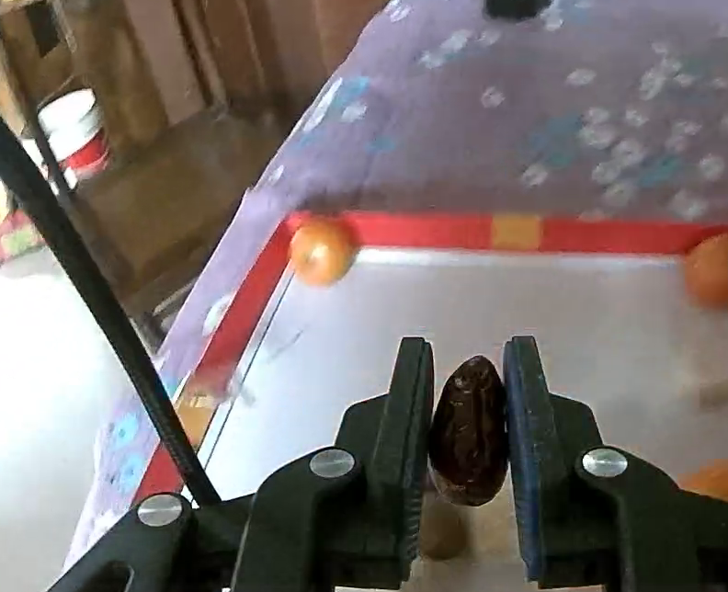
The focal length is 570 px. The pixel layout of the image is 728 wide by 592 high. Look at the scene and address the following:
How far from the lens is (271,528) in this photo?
0.07 meters

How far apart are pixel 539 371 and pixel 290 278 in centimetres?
20.9

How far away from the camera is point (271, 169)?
1.248 ft

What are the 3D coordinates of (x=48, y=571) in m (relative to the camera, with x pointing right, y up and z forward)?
(-0.666, -0.582, 0.934)

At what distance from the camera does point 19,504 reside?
1.05 metres

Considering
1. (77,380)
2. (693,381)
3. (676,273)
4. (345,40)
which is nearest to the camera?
(693,381)

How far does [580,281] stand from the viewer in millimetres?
262

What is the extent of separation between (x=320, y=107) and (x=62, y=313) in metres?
1.33

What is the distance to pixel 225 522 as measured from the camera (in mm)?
80

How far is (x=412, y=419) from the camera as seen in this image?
95 millimetres

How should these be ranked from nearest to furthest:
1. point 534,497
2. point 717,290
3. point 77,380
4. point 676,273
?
point 534,497 → point 717,290 → point 676,273 → point 77,380

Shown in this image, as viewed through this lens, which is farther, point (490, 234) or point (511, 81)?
point (511, 81)

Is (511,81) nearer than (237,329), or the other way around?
(237,329)

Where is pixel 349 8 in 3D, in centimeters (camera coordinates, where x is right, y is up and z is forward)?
(-5.7, 73.6, 133.6)

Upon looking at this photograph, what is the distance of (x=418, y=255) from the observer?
0.29 meters

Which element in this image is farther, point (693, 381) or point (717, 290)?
point (717, 290)

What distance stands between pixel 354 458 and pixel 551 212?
0.26 metres

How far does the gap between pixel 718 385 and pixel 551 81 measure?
0.982ft

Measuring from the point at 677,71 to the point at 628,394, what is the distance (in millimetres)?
329

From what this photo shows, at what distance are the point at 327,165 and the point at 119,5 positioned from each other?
77.3 centimetres

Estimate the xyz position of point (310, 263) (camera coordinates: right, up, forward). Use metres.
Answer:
(-0.027, 0.016, 0.282)

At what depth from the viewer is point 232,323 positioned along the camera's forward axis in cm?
25.9

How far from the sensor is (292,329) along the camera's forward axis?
0.28m
